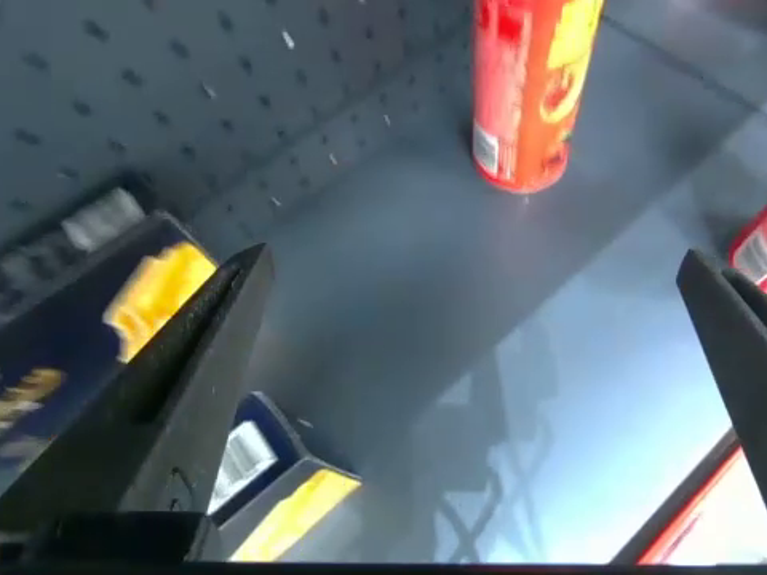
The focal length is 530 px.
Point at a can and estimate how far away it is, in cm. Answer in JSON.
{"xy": [532, 32], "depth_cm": 24.3}
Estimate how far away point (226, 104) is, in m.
0.27
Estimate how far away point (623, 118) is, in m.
0.39
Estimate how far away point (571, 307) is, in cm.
32.0
